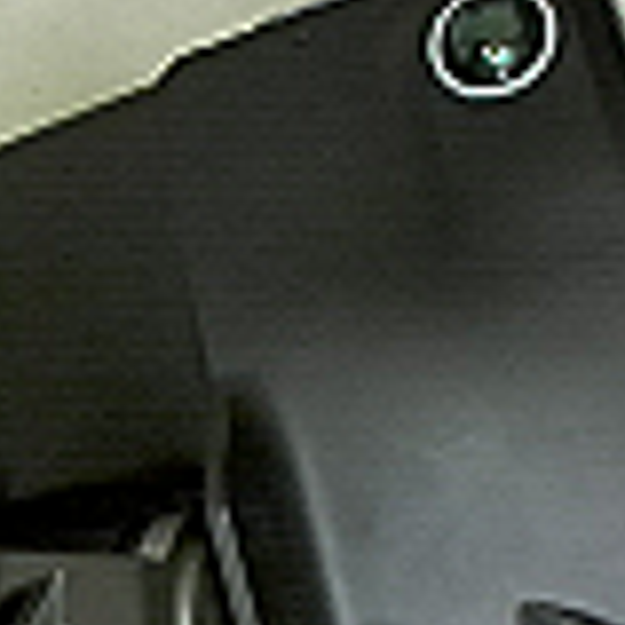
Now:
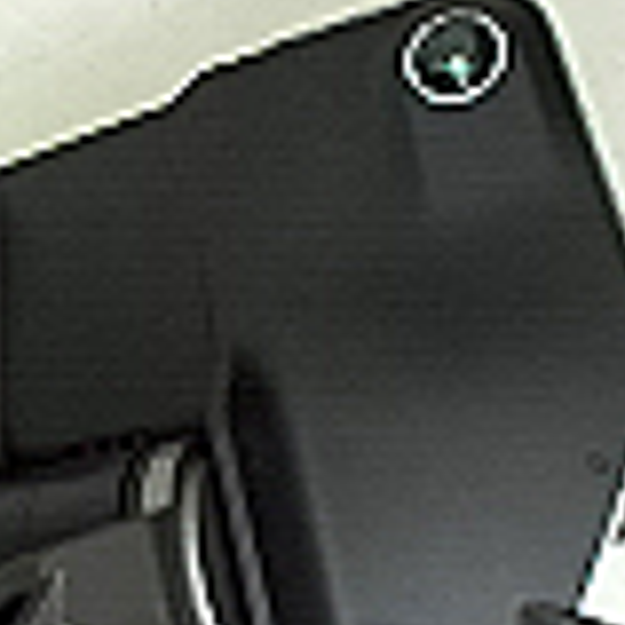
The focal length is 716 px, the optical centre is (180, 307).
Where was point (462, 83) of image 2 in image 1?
[502, 73]
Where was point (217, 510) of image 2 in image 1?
[216, 594]
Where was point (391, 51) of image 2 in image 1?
[414, 30]
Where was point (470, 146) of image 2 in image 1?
[510, 149]
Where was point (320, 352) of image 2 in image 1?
[333, 399]
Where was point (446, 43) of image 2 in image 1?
[484, 22]
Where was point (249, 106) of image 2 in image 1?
[240, 100]
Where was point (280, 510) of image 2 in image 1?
[291, 584]
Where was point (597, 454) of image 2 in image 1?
out of view
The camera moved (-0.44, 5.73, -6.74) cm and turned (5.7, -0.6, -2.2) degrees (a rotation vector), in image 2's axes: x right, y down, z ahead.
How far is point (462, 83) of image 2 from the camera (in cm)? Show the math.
In image 1: (502, 73)
Lens distortion: small
Corrected for the turn = (502, 73) rotated by (-5.7, 0.6, 2.2) degrees = (510, 161)
Parallax in y = 161 - 83 = 78 px
Pixels from centre = 161 - 307 = -146 px
Depth = (focal length · move down - pixels from centre · move ahead) / parallax = (716 · 5.73 - (-146) · (-6.74)) / 78 = (4102.68 - 984.04) / 78 = 3118.64 / 78 = 40.0 cm
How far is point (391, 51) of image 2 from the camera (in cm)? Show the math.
In image 1: (414, 30)
Lens distortion: small
Corrected for the turn = (414, 30) rotated by (-5.7, 0.6, 2.2) degrees = (424, 117)
Parallax in y = 117 - 51 = 66 px
Pixels from centre = 117 - 307 = -190 px
Depth = (focal length · move down - pixels from centre · move ahead) / parallax = (716 · 5.73 - (-190) · (-6.74)) / 66 = (4102.68 - 1280.6) / 66 = 2822.08 / 66 = 42.8 cm
